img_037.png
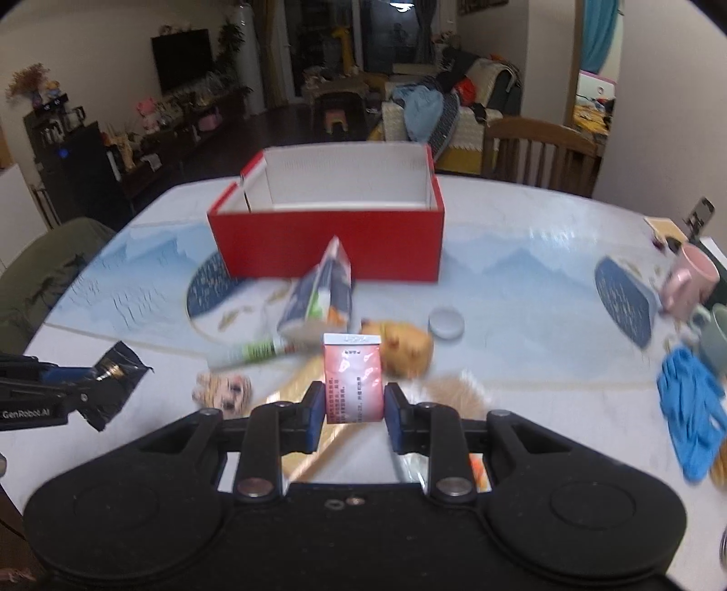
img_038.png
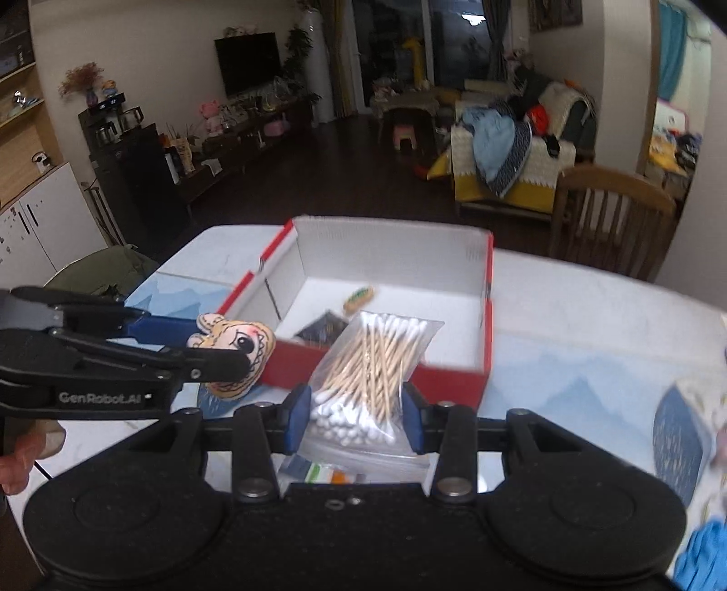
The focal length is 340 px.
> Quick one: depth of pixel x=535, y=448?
approximately 0.069 meters
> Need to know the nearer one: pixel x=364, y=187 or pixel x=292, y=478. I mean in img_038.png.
pixel x=292, y=478
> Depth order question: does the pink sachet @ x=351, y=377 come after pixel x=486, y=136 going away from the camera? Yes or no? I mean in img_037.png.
no
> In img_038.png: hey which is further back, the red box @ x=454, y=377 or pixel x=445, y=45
pixel x=445, y=45
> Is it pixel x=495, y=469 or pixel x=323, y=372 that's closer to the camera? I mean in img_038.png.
pixel x=323, y=372
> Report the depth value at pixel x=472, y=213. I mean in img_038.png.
approximately 1.951 meters
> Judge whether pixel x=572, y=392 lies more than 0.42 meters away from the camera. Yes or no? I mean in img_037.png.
no
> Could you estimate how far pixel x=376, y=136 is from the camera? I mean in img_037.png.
approximately 1.913 meters
